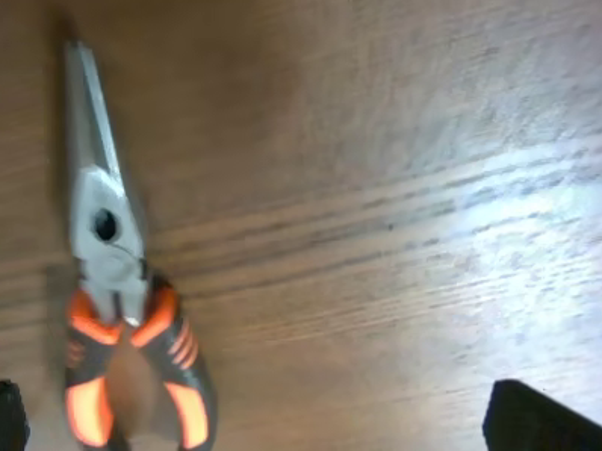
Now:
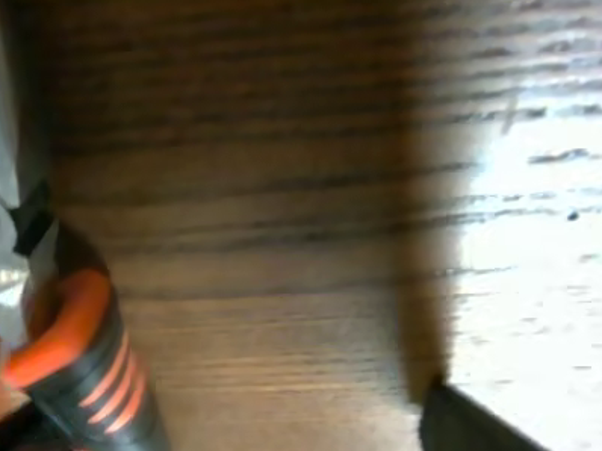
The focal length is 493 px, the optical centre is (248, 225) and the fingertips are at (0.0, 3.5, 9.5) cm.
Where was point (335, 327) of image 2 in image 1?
[298, 301]
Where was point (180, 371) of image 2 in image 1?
[216, 339]
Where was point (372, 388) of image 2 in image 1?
[325, 334]
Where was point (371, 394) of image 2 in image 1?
[325, 338]
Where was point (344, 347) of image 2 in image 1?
[304, 312]
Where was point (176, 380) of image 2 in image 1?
[215, 345]
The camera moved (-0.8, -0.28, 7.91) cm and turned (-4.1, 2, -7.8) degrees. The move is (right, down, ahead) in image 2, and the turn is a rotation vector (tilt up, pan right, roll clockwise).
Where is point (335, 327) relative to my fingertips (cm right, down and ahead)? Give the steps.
In image 1: (298, 301)
Lens distortion: small
With the camera's turn undone = (298, 301) rotated by (4.1, -2, 7.8) degrees = (272, 270)
Parallax in x = 272 - 335 = -63 px
Pixels from centre = 272 - 248 = 24 px
Depth = (focal length * move right - pixels from centre * move ahead) / parallax = (493 * (-0.8) - 24 * 7.91) / (-63) = (-394.4 - 189.84) / (-63) = -584.24 / (-63) = 9.3 cm
Right of the camera = (x - centre x) * depth / focal length = (335 - 248) * 9.3 / 493 = 1.6 cm
Down from the camera = (y - centre y) * depth / focal length = (327 - 225) * 9.3 / 493 = 1.9 cm
Offset = (right, down, depth) - fingertips = (1.6, 1.9, 9.3) - (0.0, 3.5, 9.5) = (1.6, -1.6, -0.2) cm
If I closed now, would that point be between the fingertips? maybe
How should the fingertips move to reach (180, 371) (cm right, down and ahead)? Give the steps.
In image 1: (216, 339)
Lens distortion: small
With the camera's turn undone = (216, 339) rotated by (4.1, -2, 7.8) degrees = (187, 296)
Parallax in y = 296 - 371 = -75 px
Pixels from centre = 296 - 225 = 71 px
Depth = (focal length * move down - pixels from centre * move ahead) / parallax = (493 * (-0.28) - 71 * 7.91) / (-75) = (-138.04 - 561.61) / (-75) = -699.65 / (-75) = 9.3 cm
Right of the camera = (x - centre x) * depth / focal length = (180 - 248) * 9.3 / 493 = -1.3 cm
Down from the camera = (y - centre y) * depth / focal length = (371 - 225) * 9.3 / 493 = 2.8 cm
Offset = (right, down, depth) - fingertips = (-1.3, 2.8, 9.3) - (0.0, 3.5, 9.5) = (-1.3, -0.7, -0.2) cm
If I closed now, would that point be between the fingertips? yes
